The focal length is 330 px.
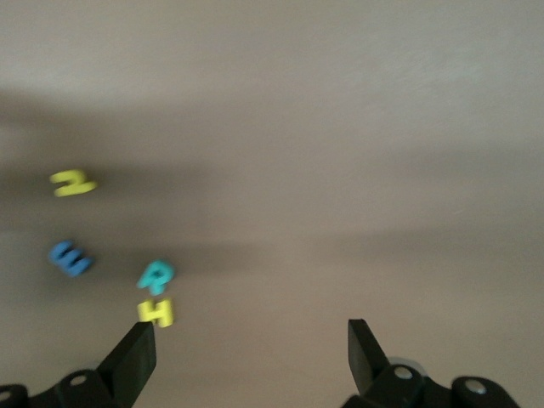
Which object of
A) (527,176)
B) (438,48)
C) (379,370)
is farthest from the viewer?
(527,176)

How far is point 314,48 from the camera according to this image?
309mm

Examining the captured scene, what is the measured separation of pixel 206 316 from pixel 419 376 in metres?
0.31

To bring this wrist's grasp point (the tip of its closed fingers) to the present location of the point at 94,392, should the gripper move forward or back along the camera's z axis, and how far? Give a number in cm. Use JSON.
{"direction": "back", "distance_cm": 6.7}

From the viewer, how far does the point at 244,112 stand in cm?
32.2

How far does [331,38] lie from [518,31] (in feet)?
0.58

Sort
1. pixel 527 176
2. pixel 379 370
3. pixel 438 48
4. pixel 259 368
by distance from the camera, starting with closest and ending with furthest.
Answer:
pixel 379 370
pixel 438 48
pixel 527 176
pixel 259 368

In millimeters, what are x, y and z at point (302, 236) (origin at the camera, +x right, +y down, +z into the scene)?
(30, 33, 352)

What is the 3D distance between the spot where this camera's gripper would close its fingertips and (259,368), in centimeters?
26.5

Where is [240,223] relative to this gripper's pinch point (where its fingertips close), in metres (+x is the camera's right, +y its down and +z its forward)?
(-0.024, -0.041, 0.184)

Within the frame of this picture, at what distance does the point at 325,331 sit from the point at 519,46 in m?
0.35

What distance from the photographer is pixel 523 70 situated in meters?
0.32

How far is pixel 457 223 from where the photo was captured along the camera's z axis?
1.148 ft

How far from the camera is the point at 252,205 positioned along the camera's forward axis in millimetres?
343

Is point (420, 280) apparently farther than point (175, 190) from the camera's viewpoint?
Yes

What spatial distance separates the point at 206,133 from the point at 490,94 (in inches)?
11.12

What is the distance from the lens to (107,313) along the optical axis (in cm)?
37.2

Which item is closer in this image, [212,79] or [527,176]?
[212,79]

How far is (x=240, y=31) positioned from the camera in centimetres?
30.5

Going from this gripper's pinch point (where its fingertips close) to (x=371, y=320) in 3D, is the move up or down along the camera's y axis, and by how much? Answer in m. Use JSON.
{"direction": "down", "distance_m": 0.073}

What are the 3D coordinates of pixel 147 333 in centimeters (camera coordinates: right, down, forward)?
(-5.5, 5.5, 14.1)

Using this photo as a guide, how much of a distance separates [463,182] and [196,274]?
300mm

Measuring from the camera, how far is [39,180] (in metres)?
0.34

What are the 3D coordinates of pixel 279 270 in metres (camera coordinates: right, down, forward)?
(0.006, 0.072, 0.361)

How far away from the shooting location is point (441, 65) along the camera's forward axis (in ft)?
1.03

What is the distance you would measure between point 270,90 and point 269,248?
0.16m

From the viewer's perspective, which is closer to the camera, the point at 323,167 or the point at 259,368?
the point at 323,167
